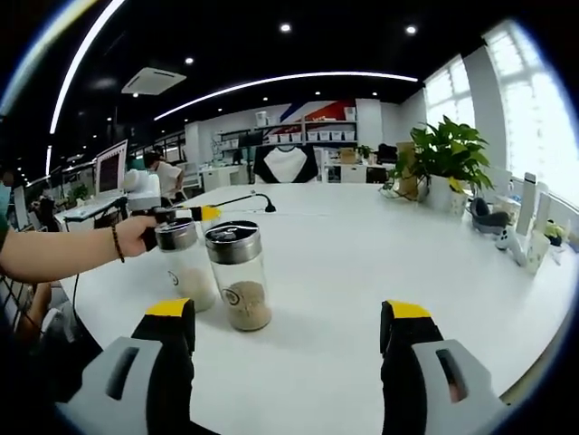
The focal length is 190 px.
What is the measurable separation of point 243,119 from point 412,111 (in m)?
4.850

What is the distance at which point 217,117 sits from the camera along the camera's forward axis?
539.5 cm

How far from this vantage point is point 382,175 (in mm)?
3313

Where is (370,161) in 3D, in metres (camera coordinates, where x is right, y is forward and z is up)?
(1.315, 2.753, 0.875)

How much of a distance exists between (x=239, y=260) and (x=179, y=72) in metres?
3.445

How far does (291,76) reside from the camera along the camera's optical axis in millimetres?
3026

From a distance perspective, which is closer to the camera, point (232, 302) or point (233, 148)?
point (232, 302)

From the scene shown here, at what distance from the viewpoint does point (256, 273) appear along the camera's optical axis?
174 millimetres

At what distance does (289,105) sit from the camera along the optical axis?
16.196 feet

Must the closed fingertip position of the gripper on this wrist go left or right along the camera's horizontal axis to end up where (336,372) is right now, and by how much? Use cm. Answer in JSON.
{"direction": "right", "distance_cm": 3.6}

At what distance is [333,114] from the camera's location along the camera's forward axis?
469.6 cm

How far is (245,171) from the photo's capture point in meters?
4.321

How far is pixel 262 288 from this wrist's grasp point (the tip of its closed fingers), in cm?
7.3

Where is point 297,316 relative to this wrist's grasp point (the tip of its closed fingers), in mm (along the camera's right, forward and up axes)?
(0, 86, -69)

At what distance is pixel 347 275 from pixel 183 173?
2.492 meters

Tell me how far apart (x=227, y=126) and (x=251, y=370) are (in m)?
6.426

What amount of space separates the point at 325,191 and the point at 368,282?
0.690m

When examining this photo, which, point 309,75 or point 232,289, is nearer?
point 232,289

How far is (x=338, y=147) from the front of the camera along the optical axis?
15.251ft

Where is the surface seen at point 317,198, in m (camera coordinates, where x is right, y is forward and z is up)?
(0.120, 0.782, 0.073)

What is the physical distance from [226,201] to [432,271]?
2.643ft

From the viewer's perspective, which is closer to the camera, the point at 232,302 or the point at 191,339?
the point at 191,339

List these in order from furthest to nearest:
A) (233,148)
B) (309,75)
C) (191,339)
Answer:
(233,148), (309,75), (191,339)

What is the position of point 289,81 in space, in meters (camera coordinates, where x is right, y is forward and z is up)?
(0.050, 3.956, 3.437)

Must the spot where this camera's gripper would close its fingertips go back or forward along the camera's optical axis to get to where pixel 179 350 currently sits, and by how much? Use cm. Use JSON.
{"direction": "back", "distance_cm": 7.1}

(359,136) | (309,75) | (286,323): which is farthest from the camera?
(359,136)

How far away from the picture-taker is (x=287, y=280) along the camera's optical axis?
0.287 meters
